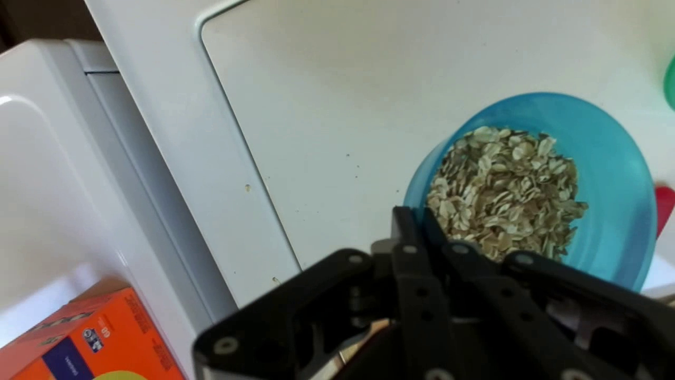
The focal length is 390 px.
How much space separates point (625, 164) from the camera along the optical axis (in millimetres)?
172

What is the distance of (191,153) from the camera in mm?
381

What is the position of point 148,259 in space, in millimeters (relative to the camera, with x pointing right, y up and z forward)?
(-211, -76, 428)

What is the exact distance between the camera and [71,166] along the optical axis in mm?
409

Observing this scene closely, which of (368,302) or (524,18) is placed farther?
(524,18)

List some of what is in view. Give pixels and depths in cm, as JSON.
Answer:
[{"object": "flakes", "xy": [505, 190], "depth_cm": 19.1}]

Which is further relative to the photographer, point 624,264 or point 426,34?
point 426,34

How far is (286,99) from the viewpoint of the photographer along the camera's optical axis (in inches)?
13.80

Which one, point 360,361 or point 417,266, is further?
point 417,266

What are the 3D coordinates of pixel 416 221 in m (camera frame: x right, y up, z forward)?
(0.030, -0.012, 0.152)

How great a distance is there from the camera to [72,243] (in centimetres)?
44.0

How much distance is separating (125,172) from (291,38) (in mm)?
236

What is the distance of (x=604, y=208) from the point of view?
183 millimetres

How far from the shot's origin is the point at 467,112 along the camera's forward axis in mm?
325

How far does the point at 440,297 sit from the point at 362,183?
26.5 cm

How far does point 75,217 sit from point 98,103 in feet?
0.42

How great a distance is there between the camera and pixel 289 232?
15.25 inches

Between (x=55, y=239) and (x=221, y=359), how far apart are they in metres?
0.47
